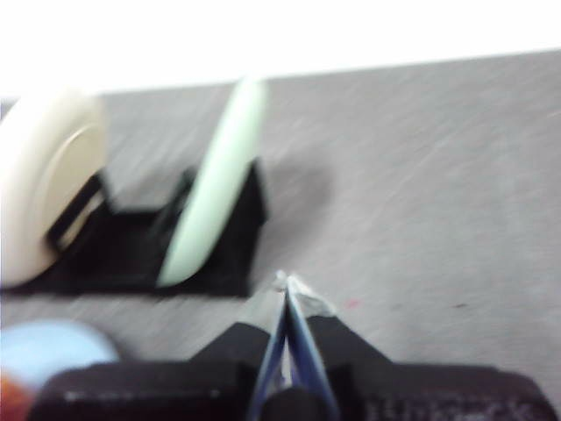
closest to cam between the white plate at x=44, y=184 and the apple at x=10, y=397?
The nearer one is the apple.
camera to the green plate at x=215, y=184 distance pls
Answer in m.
0.263 meters from the camera.
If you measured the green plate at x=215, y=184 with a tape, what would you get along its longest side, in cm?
It's about 17.5 centimeters long.
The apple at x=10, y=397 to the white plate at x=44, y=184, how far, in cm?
It comes to 15.8 centimeters.
